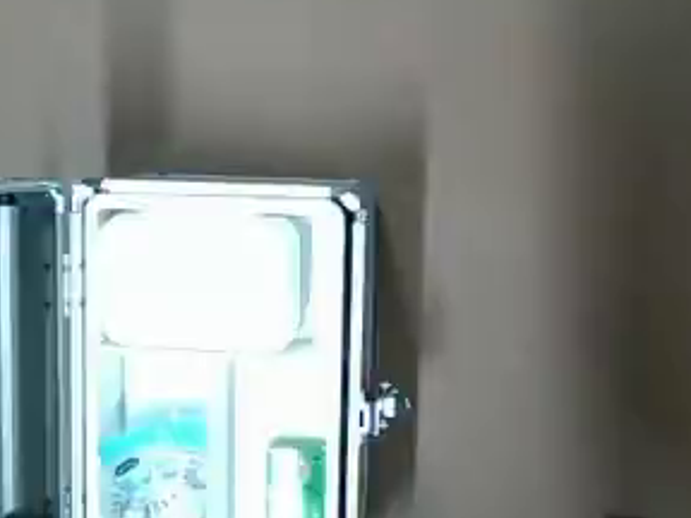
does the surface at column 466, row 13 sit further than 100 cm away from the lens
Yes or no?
no
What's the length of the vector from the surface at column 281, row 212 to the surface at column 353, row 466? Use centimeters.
14.5
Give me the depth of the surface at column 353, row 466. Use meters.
0.517
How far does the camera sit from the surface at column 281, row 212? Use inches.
20.1
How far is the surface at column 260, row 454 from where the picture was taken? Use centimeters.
54.8
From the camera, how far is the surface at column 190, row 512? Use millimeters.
554
